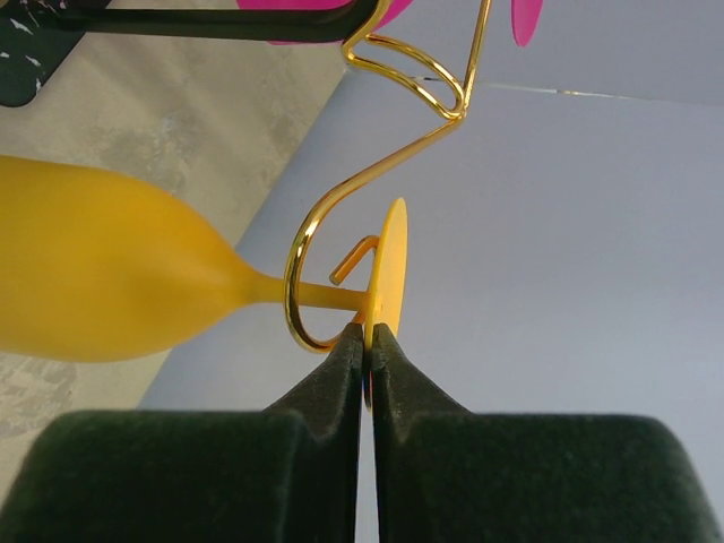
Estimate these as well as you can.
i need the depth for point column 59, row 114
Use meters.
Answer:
0.317 m.
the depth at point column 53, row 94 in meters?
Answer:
0.311 m.
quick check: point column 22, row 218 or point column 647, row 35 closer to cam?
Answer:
Point column 22, row 218.
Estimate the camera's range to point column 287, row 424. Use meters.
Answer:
0.035 m.
